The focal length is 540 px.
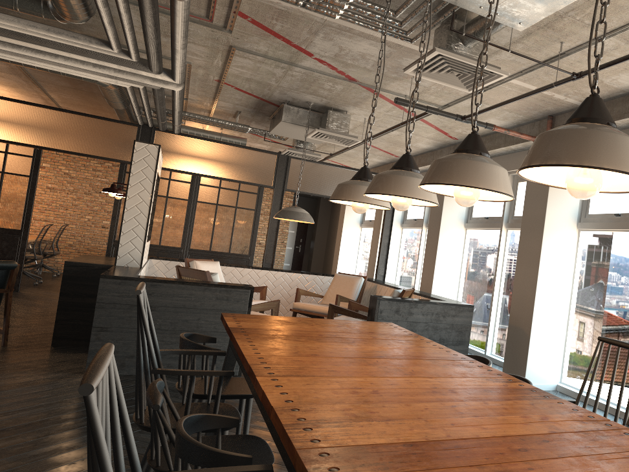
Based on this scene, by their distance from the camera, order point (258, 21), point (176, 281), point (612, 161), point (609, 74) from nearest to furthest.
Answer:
point (612, 161)
point (609, 74)
point (258, 21)
point (176, 281)

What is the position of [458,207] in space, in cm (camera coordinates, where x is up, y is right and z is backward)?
(46, 219, -826)

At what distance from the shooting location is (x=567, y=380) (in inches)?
216

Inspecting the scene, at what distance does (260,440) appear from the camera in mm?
2407

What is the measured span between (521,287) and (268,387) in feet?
14.6

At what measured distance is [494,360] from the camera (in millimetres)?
6858

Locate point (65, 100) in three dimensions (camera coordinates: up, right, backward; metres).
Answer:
(2.20, -3.85, -10.56)

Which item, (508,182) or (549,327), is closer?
(508,182)

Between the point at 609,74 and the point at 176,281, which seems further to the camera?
the point at 176,281

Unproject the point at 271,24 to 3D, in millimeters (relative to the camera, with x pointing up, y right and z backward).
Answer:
(1798, -339, -4967)

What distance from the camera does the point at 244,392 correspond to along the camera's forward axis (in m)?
3.14

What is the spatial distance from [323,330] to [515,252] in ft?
14.3

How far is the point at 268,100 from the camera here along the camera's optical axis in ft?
25.2

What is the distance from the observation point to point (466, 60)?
369cm

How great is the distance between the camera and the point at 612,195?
5.18 meters

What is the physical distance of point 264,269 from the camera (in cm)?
893

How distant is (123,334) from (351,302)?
8.75 ft

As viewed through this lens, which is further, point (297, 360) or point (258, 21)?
point (258, 21)

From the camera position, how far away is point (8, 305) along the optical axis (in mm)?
6133

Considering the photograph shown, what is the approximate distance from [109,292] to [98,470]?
4.33m

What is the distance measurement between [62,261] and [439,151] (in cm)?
879

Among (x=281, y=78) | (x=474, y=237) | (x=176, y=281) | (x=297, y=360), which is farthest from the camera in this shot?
(x=474, y=237)

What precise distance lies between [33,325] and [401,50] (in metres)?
5.15
